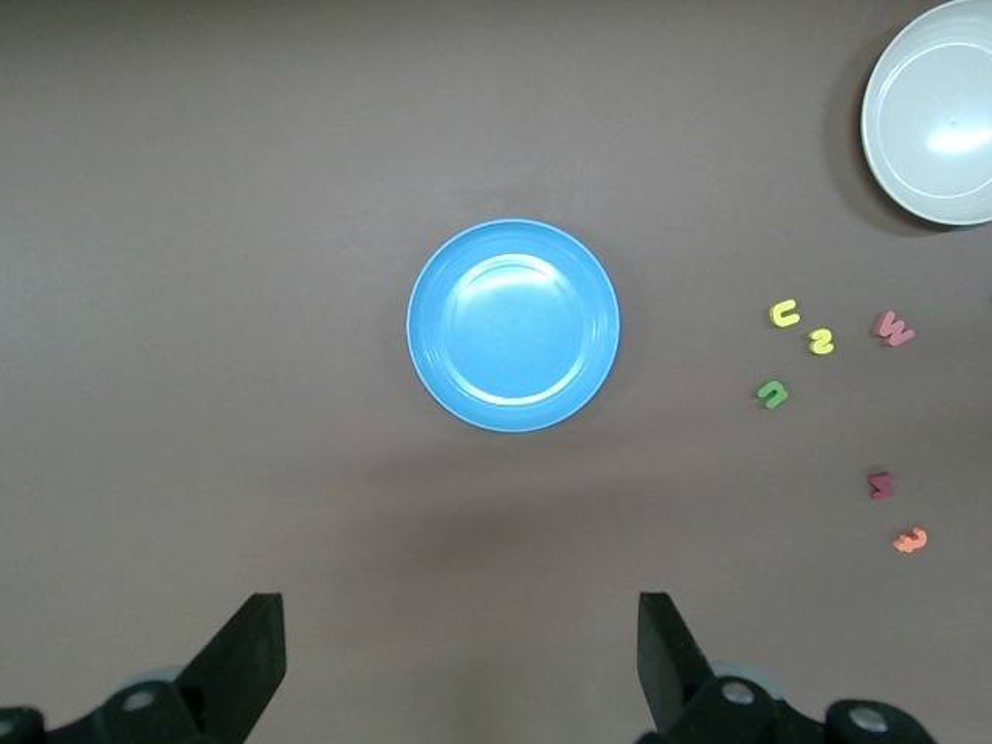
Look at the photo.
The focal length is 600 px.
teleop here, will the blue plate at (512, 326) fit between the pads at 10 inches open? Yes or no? yes
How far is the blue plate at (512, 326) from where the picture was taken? Roughly 576 millimeters.
